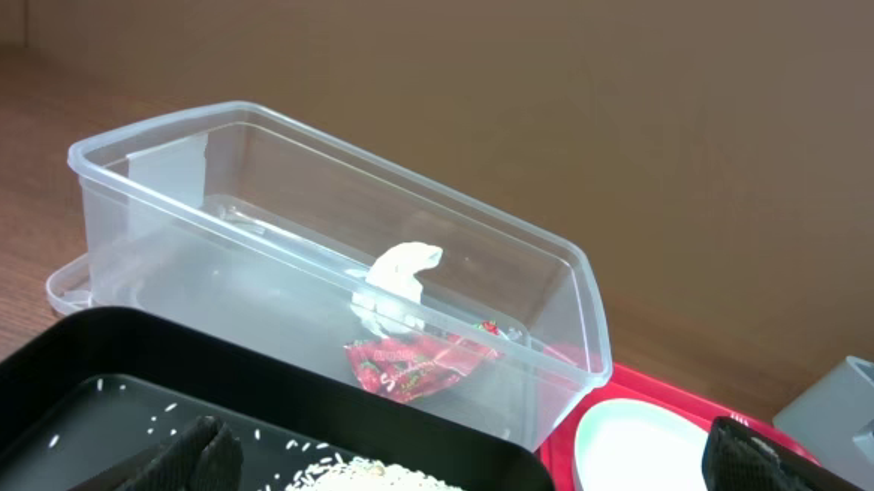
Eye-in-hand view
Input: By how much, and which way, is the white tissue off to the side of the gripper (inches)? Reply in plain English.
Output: In the left-right direction, the white tissue is displaced from the claw by 1.8 inches left.
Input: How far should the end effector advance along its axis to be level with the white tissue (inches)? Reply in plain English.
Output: In the pointing direction, the distance still to close between the jaws and the white tissue is 10.8 inches.
